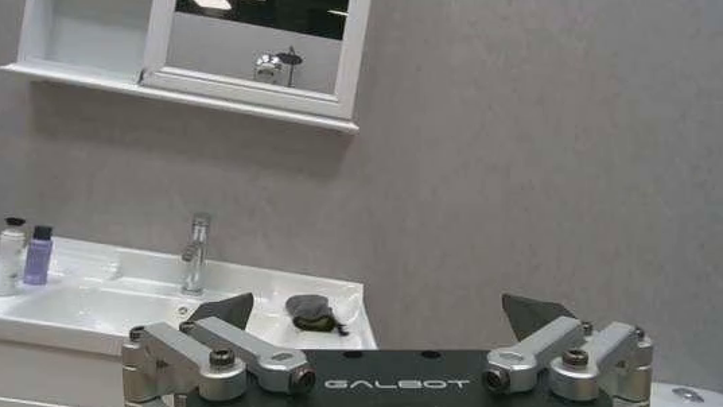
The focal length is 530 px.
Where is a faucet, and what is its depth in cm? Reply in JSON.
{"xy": [193, 256], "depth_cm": 107.4}
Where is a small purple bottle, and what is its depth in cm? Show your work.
Pixel: (41, 245)
Opposite edges: (33, 285), (43, 225)
Apparent size = sqrt((43 - 33)^2 + (285 - 225)^2) = 61 px
Physical size ≈ 12.0 cm
Depth = focal length * physical size / apparent size = 530 * 12.0 / 61 = 104.3 cm
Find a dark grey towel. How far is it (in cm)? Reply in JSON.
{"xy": [310, 310], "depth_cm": 106.6}
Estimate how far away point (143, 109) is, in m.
1.214
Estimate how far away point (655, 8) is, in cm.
125.9
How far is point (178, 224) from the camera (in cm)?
123.1
